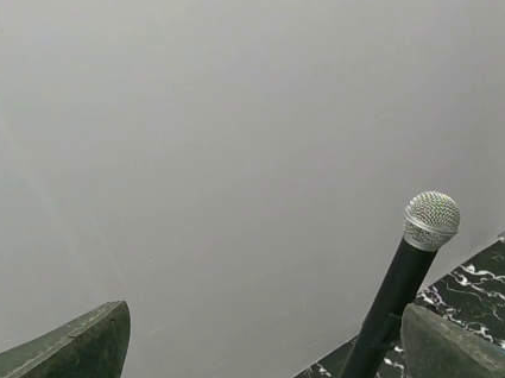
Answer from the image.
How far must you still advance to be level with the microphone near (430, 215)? It's 0.215 m.
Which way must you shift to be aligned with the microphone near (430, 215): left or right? Right, I think.
